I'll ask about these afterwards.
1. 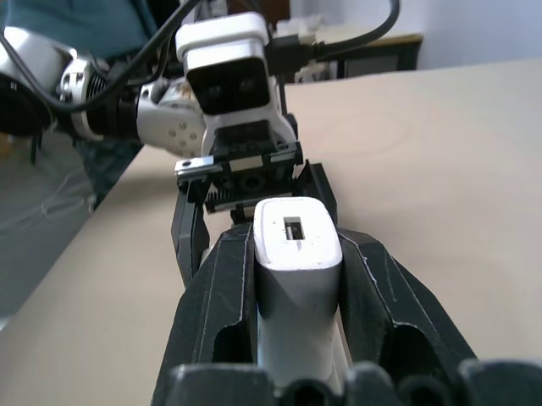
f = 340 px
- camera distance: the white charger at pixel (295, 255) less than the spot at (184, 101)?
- yes
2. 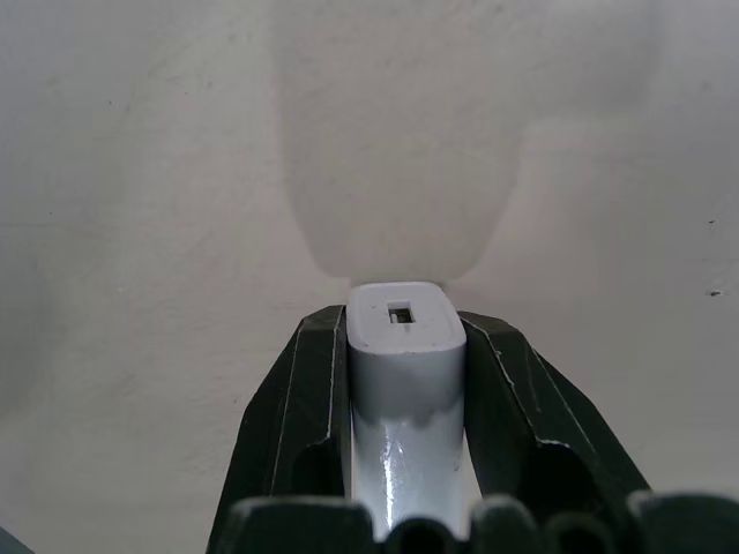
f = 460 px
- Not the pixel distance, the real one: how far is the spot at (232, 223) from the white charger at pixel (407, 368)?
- 0.053 metres
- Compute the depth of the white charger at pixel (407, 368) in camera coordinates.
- 0.079 metres
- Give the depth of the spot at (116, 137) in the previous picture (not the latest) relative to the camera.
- 0.300 metres
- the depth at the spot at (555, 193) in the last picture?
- 0.099 metres
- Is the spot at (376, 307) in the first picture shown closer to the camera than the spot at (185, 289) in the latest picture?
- yes
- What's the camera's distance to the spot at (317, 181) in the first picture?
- 0.185 metres
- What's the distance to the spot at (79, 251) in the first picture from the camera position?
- 0.255 metres
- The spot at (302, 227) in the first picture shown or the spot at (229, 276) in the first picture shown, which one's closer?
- the spot at (229, 276) in the first picture shown
